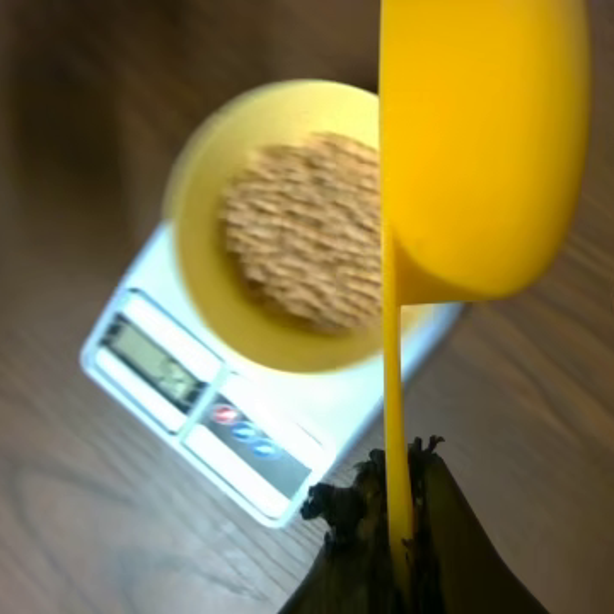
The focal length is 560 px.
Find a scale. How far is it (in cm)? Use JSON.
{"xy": [260, 425], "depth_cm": 29.5}
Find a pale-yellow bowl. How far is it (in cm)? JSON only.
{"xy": [290, 110], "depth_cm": 23.4}
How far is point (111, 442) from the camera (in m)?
0.329
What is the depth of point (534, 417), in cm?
29.2
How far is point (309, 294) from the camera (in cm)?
26.0
